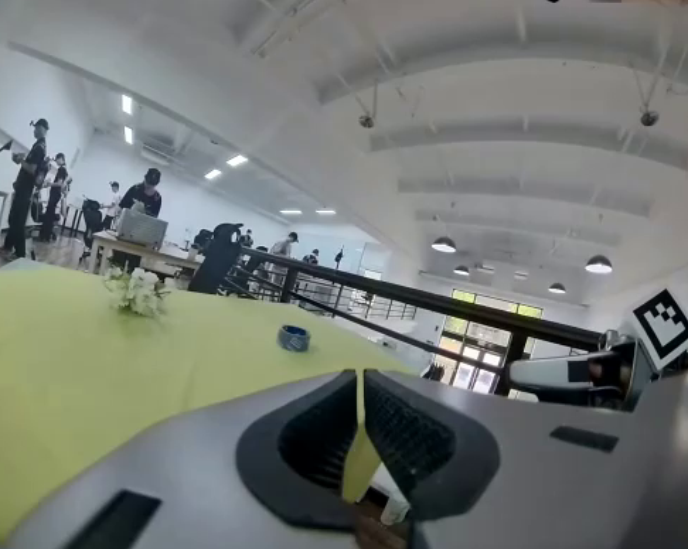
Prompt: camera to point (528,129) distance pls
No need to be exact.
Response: 2.1 metres.

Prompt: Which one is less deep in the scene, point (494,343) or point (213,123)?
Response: Point (213,123).

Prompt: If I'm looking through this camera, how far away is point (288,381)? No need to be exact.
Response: 0.4 metres.

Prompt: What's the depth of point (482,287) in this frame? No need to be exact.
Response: 5.6 metres.

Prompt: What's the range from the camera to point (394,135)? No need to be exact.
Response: 3.5 metres.

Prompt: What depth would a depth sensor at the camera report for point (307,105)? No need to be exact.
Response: 2.7 metres.

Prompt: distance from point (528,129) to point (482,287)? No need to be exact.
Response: 4.6 metres.

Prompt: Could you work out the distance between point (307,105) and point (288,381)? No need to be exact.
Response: 3.7 metres.

